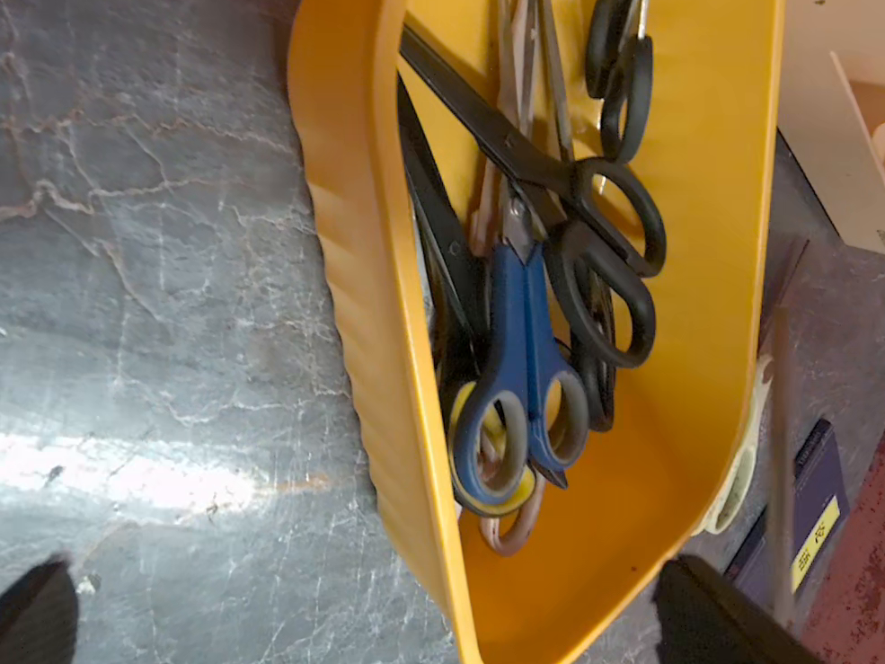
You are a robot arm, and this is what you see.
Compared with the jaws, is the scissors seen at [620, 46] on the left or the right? From what I can see, right.
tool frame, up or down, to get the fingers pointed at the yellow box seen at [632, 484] It's down in the gripper's frame.
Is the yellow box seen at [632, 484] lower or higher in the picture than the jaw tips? In the picture, the yellow box seen at [632, 484] appears higher than the jaw tips.
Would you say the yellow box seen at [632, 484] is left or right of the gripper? It's right for the yellow box seen at [632, 484].
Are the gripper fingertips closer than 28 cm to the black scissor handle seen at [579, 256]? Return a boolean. true
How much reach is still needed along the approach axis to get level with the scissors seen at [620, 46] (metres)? Estimated 0.146 m.
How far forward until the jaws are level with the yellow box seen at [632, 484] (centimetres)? 13.2 cm in the pointing direction.
